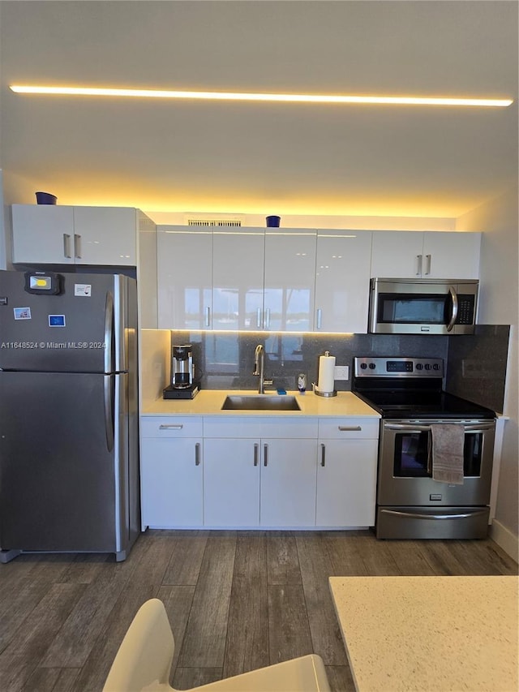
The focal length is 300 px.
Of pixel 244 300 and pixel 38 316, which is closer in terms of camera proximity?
pixel 38 316

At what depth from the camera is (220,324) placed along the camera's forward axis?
2391 millimetres

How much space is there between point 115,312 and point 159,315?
20.9 inches

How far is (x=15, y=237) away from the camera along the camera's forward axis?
80.1 inches

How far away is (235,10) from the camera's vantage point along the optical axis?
90 cm

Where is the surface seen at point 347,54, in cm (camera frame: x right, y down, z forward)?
(31, -102, 105)

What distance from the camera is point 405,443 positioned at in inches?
83.9

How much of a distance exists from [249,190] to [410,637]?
240 centimetres

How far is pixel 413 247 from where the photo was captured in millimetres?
2373

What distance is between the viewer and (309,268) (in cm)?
238

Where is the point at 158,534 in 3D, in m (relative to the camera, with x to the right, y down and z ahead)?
(-0.75, 1.40, 2.21)

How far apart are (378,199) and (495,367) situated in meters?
1.55

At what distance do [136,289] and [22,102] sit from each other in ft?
3.36

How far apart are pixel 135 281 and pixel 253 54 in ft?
4.61

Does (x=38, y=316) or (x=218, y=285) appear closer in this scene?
(x=38, y=316)

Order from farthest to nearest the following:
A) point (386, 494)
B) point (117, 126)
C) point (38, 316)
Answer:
point (386, 494), point (38, 316), point (117, 126)

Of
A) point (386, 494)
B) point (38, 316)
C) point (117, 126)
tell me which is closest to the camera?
point (117, 126)

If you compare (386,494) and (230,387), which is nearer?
(386,494)

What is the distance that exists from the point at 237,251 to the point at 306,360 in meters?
1.15

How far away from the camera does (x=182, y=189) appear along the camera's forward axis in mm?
2219

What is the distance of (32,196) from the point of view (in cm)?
223

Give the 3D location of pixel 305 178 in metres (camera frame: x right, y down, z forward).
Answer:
(0.31, -1.12, 2.00)

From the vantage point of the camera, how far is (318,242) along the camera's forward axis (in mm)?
2359
